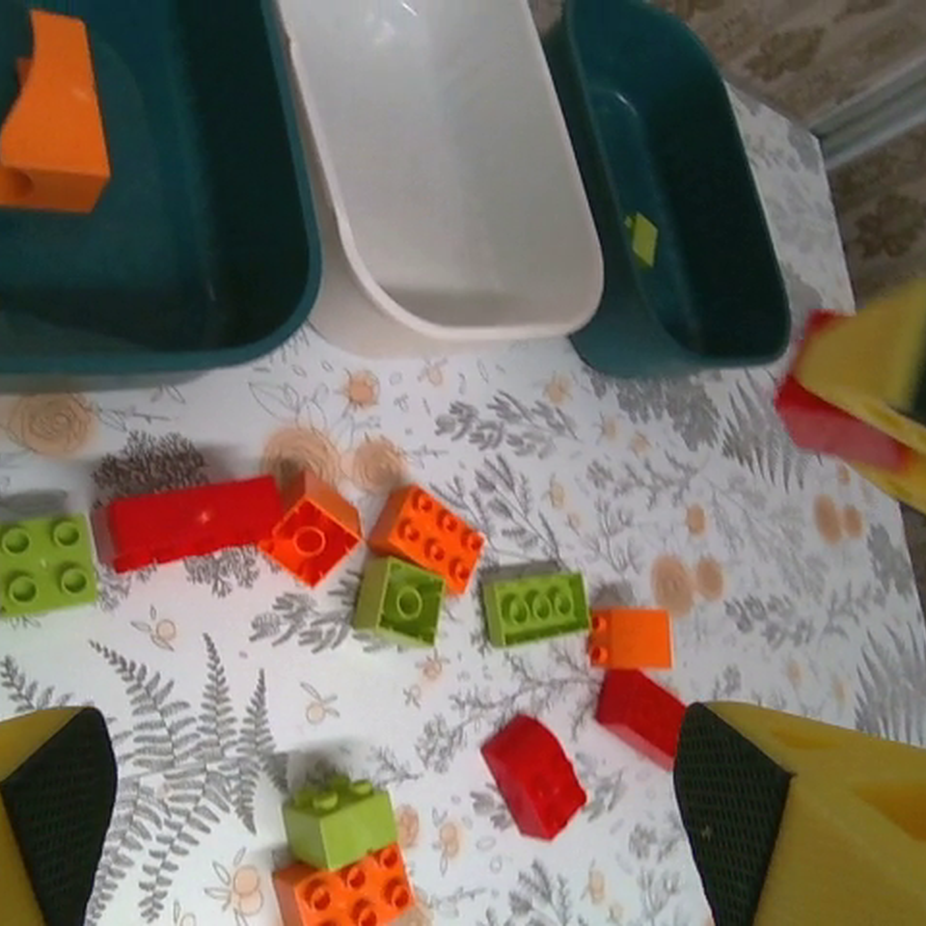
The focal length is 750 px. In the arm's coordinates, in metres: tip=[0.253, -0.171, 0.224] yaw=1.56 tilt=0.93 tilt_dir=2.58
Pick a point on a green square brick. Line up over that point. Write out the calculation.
Green square brick: pixel (39, 560)
Going straight down, the gripper lands at: (47, 715)
Gap right in the picture ~ -0.012 m
Gap up in the picture ~ 0.050 m
Picture right, in the arm's axes = (cos(yaw), sin(yaw)) = (cos(1.56), sin(1.56)) = (0.011, 1.000)
Picture up, in the arm's axes = (-sin(yaw), cos(yaw)) = (-1.000, 0.011)
Move = gap right * picture right + gap up * picture up = -0.012 * (0.011, 1.000) + 0.050 * (-1.000, 0.011) = (-0.050, -0.011) m
New position = tip + move = (0.253, -0.171) + (-0.050, -0.011) = (0.203, -0.182) m
Length of the move = sqrt((-0.050)**2 + (-0.011)**2) = 0.051 m
Lined up to begin with (within 0.02 m)? 0.051 >= 0.02, so no
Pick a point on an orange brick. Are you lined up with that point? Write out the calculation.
Orange brick: pixel (417, 531)
Going straight down, the gripper lands at: (47, 715)
Gap right in the picture ~ 0.143 m
Gap up in the picture ~ 0.076 m
Picture right, in the arm's axes = (cos(yaw), sin(yaw)) = (cos(1.56), sin(1.56)) = (0.011, 1.000)
Picture up, in the arm's axes = (-sin(yaw), cos(yaw)) = (-1.000, 0.011)
Move = gap right * picture right + gap up * picture up = 0.143 * (0.011, 1.000) + 0.076 * (-1.000, 0.011) = (-0.074, 0.144) m
New position = tip + move = (0.253, -0.171) + (-0.074, 0.144) = (0.179, -0.027) m
Length of the move = sqrt((-0.074)**2 + 0.144**2) = 0.162 m
Lined up (within 0.02 m)? 0.162 >= 0.02, so no
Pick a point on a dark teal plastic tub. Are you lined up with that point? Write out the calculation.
Dark teal plastic tub: pixel (190, 271)
Going straight down, the gripper lands at: (47, 715)
Gap right in the picture ~ 0.036 m
Gap up in the picture ~ 0.181 m
Picture right, in the arm's axes = (cos(yaw), sin(yaw)) = (cos(1.56), sin(1.56)) = (0.011, 1.000)
Picture up, in the arm's axes = (-sin(yaw), cos(yaw)) = (-1.000, 0.011)
Move = gap right * picture right + gap up * picture up = 0.036 * (0.011, 1.000) + 0.181 * (-1.000, 0.011) = (-0.181, 0.038) m
New position = tip + move = (0.253, -0.171) + (-0.181, 0.038) = (0.072, -0.133) m
Length of the move = sqrt((-0.181)**2 + 0.038**2) = 0.185 m
Lined up (within 0.02 m)? 0.185 >= 0.02, so no
